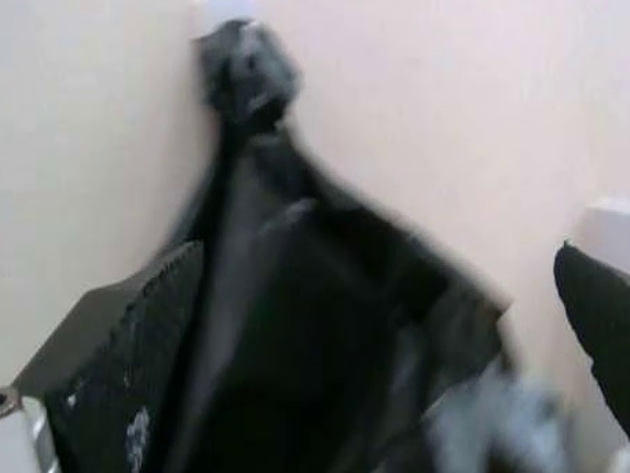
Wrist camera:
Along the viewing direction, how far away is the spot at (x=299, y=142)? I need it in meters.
0.436 meters
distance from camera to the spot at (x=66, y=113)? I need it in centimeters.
33.7 centimeters
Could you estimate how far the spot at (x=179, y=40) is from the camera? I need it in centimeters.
37.0 centimeters
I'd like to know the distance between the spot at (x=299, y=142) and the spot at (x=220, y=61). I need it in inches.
3.8 inches
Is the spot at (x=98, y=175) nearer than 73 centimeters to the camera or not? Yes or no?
yes
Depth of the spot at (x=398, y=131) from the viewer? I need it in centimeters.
49.5 centimeters
